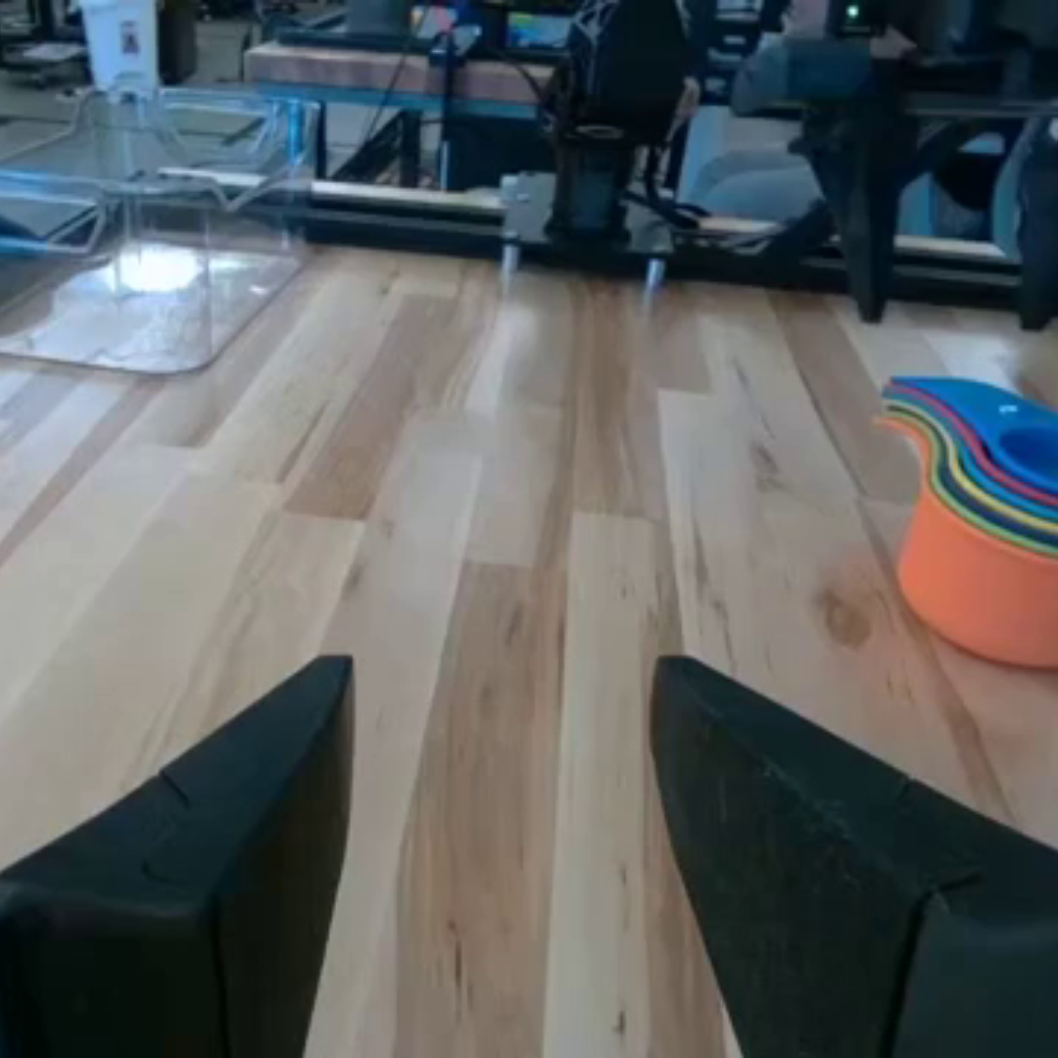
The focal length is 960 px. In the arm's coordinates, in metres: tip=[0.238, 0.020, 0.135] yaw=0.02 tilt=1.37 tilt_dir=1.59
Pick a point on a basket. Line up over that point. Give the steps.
Basket: at (119, 245)
Going straight down, the gripper lands: below the image
Error right in the image ≈ -0.171 m
Error up in the image ≈ 0.410 m
Image right, in the arm's axes = (cos(yaw), sin(yaw)) = (cos(0.02), sin(0.02)) = (1.000, 0.020)
Image up, in the arm's axes = (-sin(yaw), cos(yaw)) = (-0.020, 1.000)
Move = error right · image right + error up · image up = -0.171 · (1.000, 0.020) + 0.410 · (-0.020, 1.000) = (-0.179, 0.407) m
Target = tip + move = (0.238, 0.020) + (-0.179, 0.407) = (0.059, 0.427) m
Length of the move = √((-0.179)² + 0.407²) = 0.445 m
Lined up already (within 0.02 m)? 0.445 ≥ 0.02, so no
